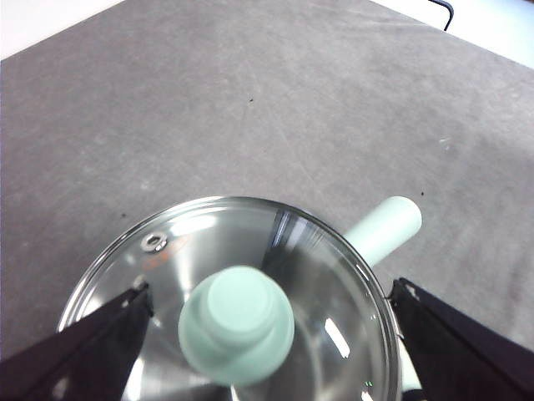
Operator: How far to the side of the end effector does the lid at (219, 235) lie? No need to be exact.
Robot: Roughly 3 cm to the left.
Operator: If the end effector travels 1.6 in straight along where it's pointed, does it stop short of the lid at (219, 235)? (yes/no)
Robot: yes
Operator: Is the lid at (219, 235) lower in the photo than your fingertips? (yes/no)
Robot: No.
